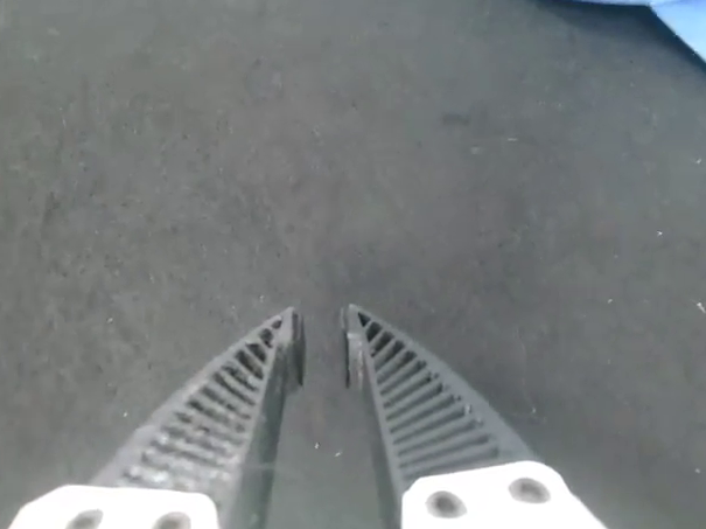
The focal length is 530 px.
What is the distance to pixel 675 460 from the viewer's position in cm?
15.6

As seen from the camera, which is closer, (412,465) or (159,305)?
(412,465)

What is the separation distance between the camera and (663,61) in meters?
0.199

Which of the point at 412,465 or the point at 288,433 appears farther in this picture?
the point at 288,433

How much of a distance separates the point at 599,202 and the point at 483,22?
3.24 inches

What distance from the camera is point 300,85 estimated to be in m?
0.191

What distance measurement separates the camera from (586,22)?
0.204 metres

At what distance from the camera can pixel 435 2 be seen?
0.205 metres

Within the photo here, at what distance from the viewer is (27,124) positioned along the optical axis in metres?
0.182

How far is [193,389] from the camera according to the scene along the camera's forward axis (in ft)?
0.332

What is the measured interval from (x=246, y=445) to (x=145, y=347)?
0.084 metres

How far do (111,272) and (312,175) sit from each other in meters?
0.072

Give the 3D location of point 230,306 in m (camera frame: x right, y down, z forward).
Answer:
(-0.038, 0.013, 0.165)

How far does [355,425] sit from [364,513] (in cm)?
2.3

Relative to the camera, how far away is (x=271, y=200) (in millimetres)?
177

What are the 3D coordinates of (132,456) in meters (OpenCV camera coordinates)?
(-0.036, 0.031, 0.087)

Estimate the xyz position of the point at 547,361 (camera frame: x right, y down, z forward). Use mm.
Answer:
(60, 30, 164)

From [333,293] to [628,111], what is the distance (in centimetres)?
12.6

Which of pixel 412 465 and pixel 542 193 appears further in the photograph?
pixel 542 193

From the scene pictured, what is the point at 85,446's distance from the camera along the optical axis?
152mm

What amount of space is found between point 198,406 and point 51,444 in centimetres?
8.3
